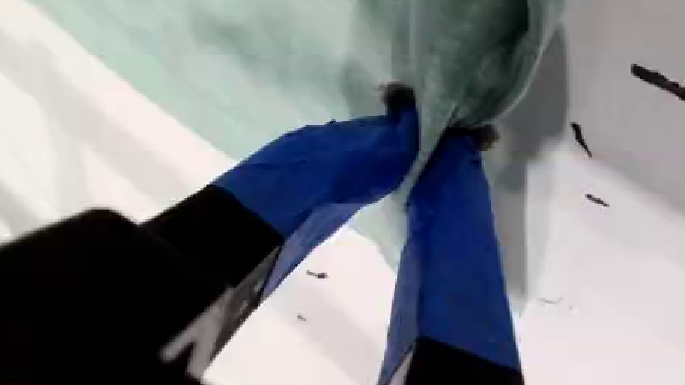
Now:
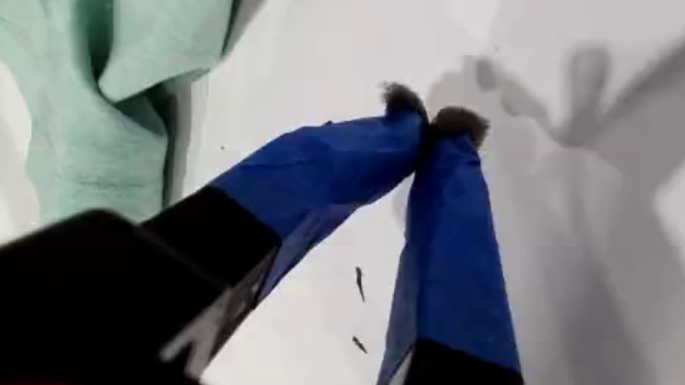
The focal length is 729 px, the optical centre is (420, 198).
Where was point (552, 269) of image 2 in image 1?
out of view
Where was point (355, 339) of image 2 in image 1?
[586, 203]
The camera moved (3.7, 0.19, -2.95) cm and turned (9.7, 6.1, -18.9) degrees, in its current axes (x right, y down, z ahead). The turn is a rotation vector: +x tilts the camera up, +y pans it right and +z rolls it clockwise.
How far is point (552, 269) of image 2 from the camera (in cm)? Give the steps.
Same point in image 1: out of view, so can't triangulate
Estimated depth ≈ 18.5 cm
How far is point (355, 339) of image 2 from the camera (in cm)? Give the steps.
Same point in image 1: (586, 203)
Lens distortion: small
Without the rotation = (586, 203) rotated by (-9.7, -6.1, 18.9) degrees = (479, 366)
Disparity in x = 479 - 355 = 124 px
Pixels from centre = 479 - 420 = 59 px
Depth = (focal length · move right - pixels from centre · move ahead) / disparity = (729 · 3.7 - 59 · (-2.95)) / 124 = (2697.3 - (-174.05)) / 124 = 2871.35 / 124 = 23.2 cm
